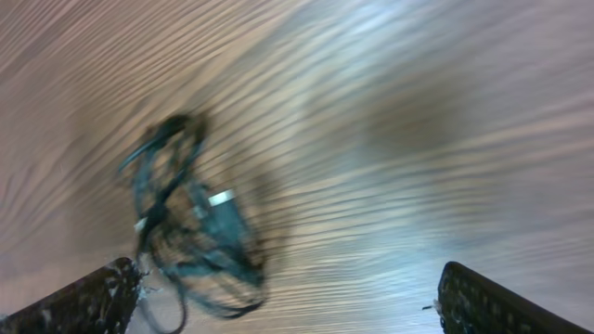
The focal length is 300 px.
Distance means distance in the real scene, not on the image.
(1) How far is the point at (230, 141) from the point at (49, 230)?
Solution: ~0.287 meters
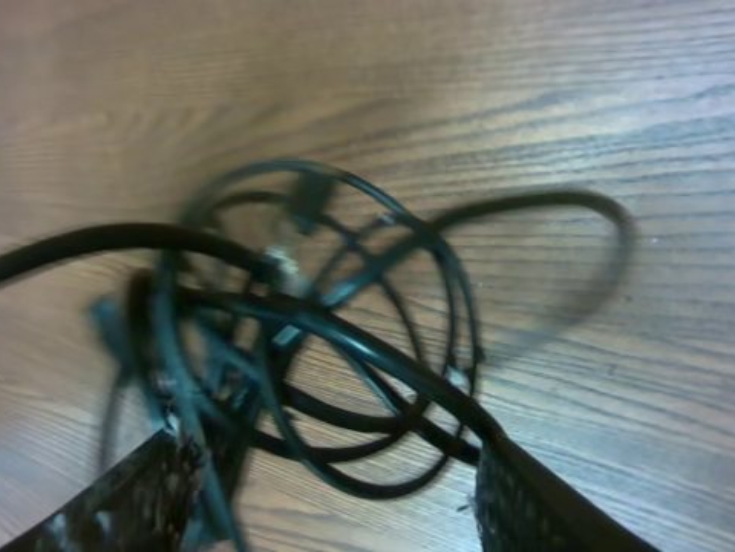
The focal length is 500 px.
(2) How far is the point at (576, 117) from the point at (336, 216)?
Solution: ~0.151 meters
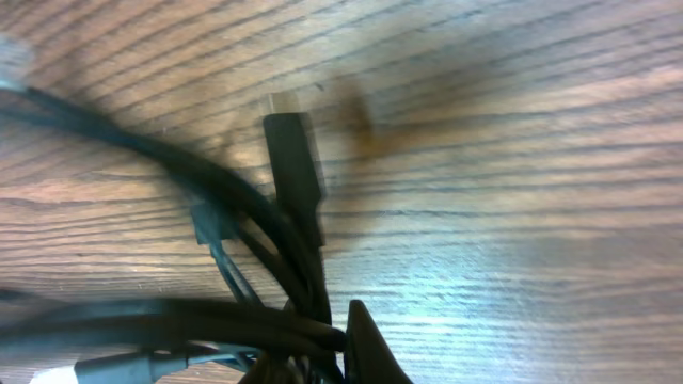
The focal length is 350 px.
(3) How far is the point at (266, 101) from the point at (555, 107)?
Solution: ~0.104 meters
